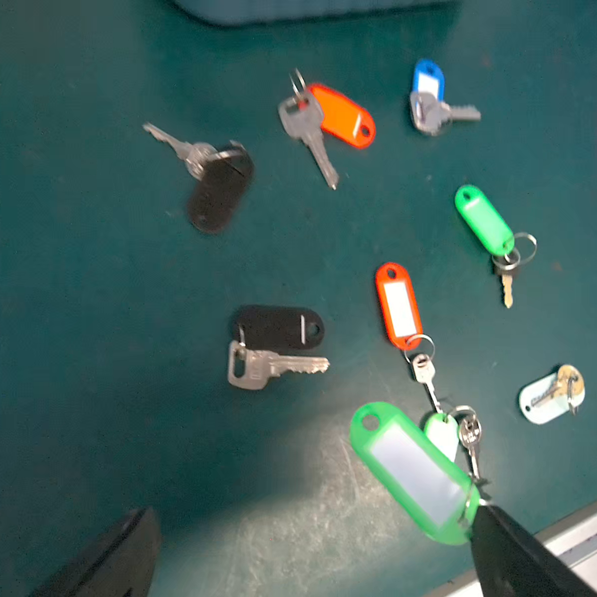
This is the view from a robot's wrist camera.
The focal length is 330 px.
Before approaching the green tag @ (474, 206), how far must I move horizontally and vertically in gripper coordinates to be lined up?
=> 9.8 cm right; 4.9 cm up
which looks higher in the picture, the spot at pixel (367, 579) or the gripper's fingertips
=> the gripper's fingertips
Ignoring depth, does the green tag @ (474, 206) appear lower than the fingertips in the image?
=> no
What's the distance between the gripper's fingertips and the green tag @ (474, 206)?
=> about 18.6 cm
